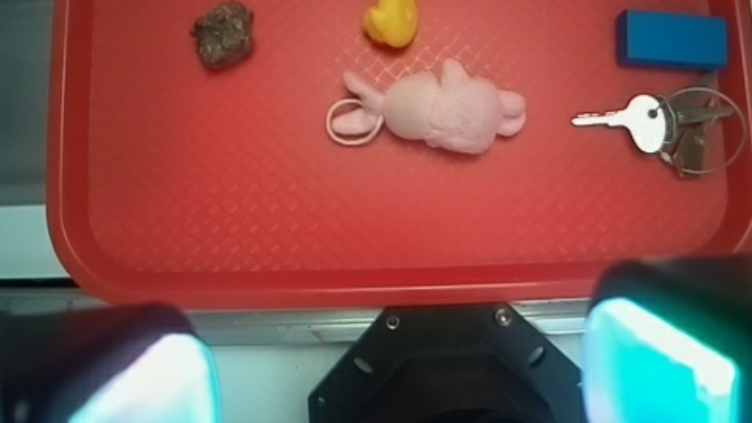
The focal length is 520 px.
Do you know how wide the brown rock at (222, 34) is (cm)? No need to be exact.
~4 cm.
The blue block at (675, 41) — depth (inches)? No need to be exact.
~12 in.
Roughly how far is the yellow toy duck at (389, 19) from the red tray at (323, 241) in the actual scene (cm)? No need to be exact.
~13 cm.
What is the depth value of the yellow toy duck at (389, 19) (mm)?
~292 mm.
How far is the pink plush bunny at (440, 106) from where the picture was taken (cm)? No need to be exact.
~28 cm.
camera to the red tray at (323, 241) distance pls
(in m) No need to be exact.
~0.29 m.
